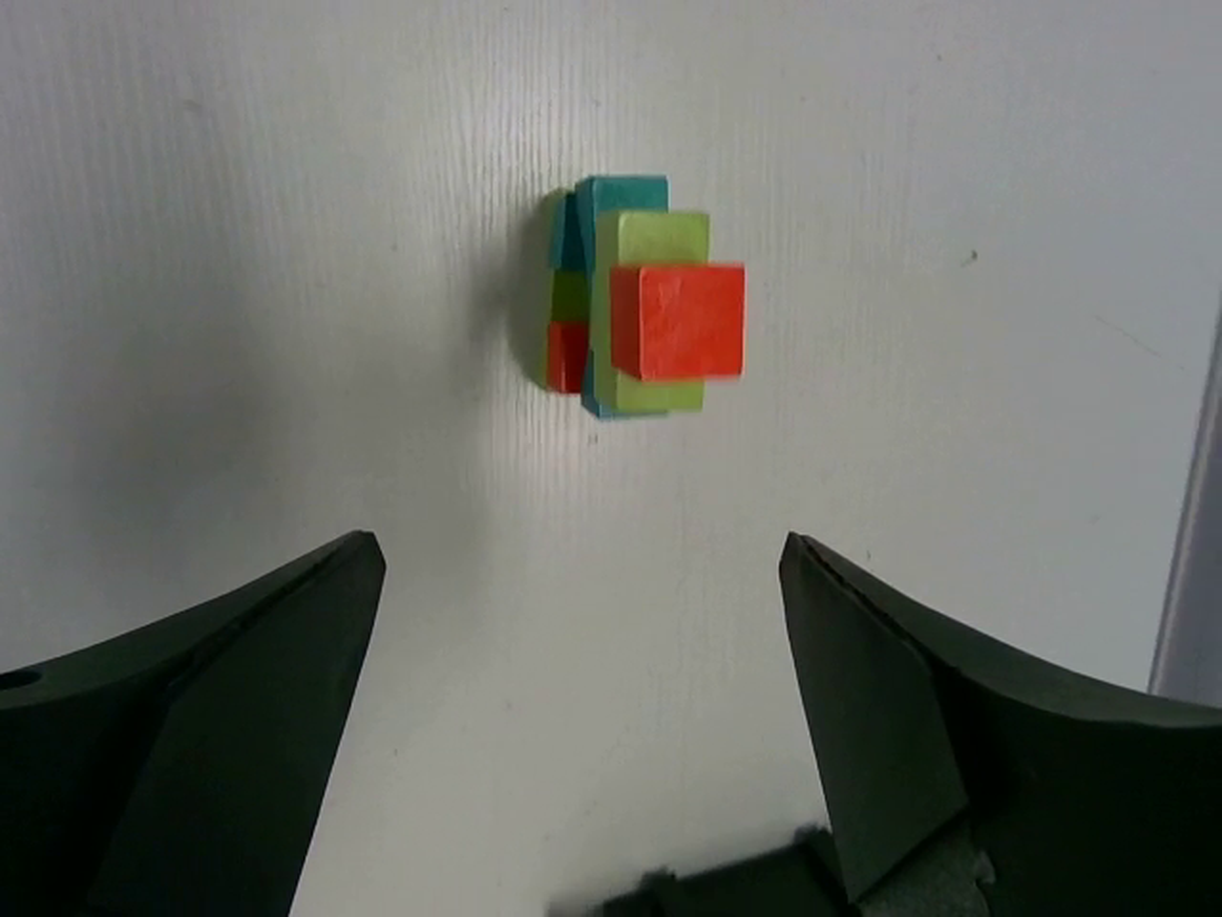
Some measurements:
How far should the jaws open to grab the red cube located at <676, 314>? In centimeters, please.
about 3.1 centimeters
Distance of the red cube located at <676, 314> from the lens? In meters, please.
about 0.164 meters
